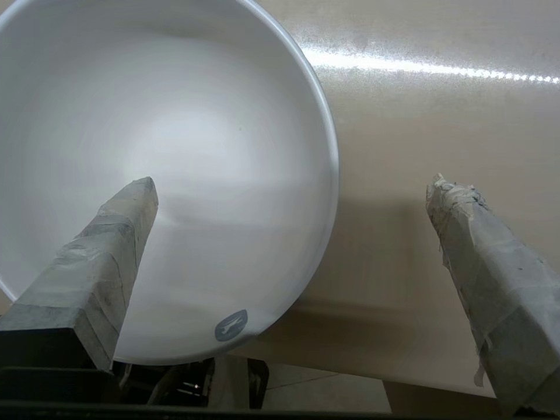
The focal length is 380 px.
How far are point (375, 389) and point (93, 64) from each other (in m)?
1.28

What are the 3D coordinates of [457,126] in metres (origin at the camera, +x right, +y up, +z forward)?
(0.075, 0.036, 0.163)

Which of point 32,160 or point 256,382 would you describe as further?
point 256,382

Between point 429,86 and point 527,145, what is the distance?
4.8cm

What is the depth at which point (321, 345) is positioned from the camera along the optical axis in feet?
0.60

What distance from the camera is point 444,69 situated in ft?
0.52

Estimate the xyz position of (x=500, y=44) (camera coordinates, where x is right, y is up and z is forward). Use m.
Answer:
(0.090, 0.068, 0.157)

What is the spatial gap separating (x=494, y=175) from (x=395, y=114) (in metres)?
0.05

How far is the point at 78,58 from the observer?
119mm

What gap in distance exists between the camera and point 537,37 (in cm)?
15.6

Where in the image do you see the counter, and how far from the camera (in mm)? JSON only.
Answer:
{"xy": [473, 116], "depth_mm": 162}

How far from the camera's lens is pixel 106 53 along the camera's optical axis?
12.3 centimetres

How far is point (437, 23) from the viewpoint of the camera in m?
0.16

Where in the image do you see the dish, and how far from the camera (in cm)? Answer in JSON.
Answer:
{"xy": [136, 116], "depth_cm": 14.7}

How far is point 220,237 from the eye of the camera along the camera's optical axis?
15.2 cm

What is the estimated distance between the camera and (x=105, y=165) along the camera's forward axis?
148 millimetres

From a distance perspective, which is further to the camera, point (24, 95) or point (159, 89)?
point (159, 89)

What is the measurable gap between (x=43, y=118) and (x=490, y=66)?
0.17m

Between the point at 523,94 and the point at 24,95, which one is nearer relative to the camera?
the point at 24,95
